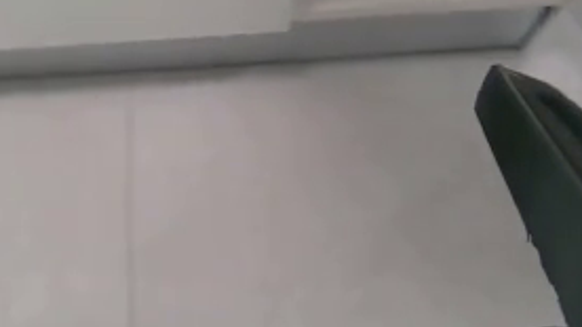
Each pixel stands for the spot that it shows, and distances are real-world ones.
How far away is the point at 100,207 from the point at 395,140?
391mm

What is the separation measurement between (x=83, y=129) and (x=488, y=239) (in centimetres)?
51.7

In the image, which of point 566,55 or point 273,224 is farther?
point 566,55

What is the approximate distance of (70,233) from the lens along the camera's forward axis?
31.50 inches

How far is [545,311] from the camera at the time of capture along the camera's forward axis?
819 mm

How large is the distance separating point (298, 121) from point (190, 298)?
0.951 feet

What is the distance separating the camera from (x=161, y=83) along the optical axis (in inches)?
37.24

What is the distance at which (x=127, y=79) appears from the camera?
944mm

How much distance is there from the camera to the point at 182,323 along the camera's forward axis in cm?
75.7

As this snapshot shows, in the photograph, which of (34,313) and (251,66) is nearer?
(34,313)

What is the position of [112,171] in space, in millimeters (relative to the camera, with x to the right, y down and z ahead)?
(-226, 11, 856)

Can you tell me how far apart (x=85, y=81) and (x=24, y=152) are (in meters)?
0.140

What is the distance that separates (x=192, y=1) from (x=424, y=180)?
0.364 metres

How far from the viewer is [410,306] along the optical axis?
80.6cm

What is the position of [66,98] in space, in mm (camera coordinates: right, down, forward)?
(-308, -89, 912)

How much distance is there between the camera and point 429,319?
79.9 centimetres

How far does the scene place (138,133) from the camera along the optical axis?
89.3 cm

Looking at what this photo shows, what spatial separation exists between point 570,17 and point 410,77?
22.4 centimetres

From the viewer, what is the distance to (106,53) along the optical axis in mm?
912

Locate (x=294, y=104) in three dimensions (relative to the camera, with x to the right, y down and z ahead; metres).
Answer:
(0.000, -0.080, 0.952)
